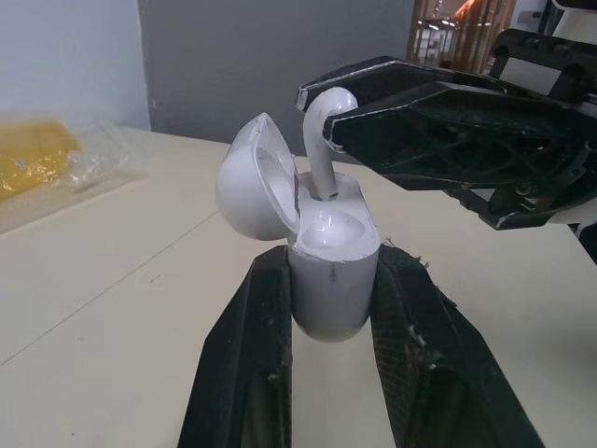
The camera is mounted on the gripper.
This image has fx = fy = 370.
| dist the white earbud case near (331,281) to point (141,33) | 37.7 inches |
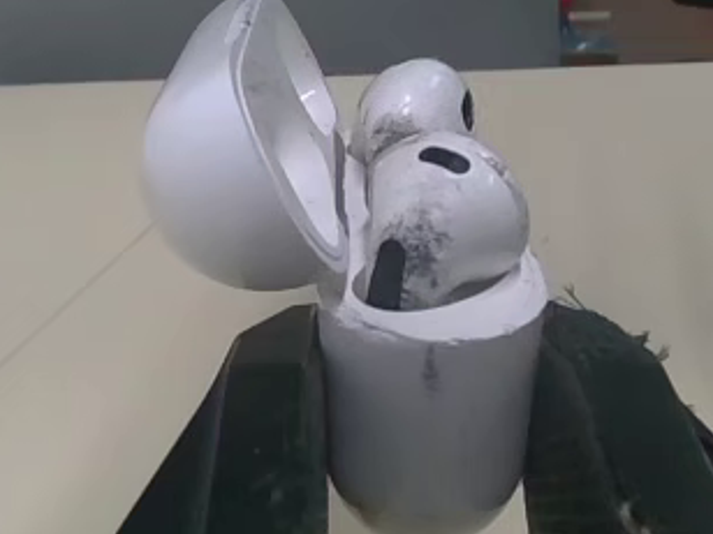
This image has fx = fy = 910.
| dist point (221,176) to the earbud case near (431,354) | 0.9 inches |
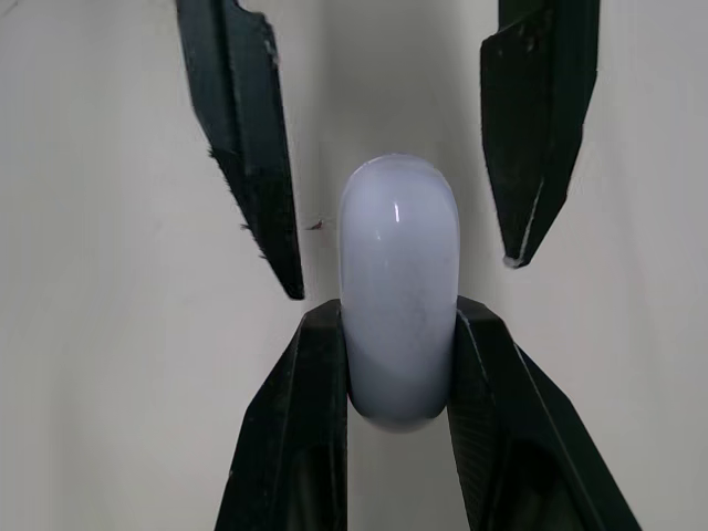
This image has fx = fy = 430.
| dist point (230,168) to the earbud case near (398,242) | 1.2 inches |
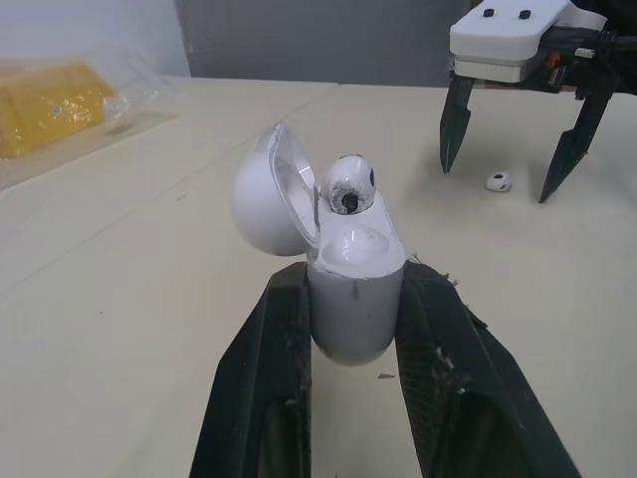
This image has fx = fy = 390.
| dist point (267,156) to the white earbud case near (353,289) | 1.3 inches |
